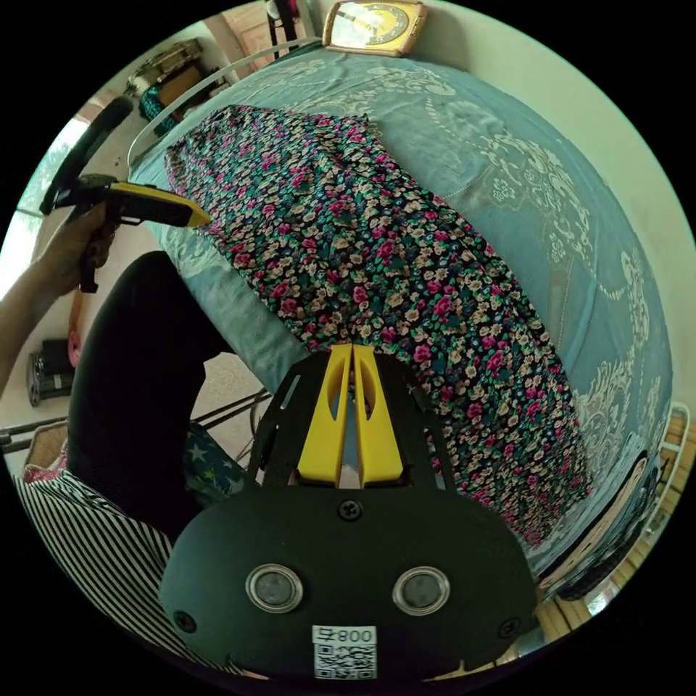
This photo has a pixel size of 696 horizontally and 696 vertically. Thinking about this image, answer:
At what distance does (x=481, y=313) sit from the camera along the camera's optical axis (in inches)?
6.86

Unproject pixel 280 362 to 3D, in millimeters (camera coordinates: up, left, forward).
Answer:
(-8, 69, 204)

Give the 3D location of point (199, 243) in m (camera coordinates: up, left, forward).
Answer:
(0.154, 0.206, 0.216)

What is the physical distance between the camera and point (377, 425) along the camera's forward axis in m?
0.075

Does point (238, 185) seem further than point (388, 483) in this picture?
Yes

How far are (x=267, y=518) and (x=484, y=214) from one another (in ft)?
1.069

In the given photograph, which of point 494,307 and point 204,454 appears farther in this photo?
point 204,454

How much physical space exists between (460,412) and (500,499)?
155 mm

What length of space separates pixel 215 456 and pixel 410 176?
0.462 m

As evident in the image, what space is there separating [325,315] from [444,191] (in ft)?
0.726

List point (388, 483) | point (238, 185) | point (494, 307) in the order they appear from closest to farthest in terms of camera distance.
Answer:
point (388, 483)
point (494, 307)
point (238, 185)

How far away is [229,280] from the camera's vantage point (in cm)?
21.1

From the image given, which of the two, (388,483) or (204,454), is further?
(204,454)

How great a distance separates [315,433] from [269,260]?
0.652 feet

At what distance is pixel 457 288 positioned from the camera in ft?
0.584

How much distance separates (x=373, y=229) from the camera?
188 millimetres

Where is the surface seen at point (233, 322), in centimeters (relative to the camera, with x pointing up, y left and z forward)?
(3.6, 13.0, 21.1)

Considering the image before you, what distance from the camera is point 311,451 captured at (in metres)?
0.065

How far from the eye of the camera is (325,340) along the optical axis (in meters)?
0.198

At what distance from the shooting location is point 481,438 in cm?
17.4

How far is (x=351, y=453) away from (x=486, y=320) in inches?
7.82

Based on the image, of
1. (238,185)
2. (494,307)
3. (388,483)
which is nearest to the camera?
(388,483)

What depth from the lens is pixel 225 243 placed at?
19.9cm
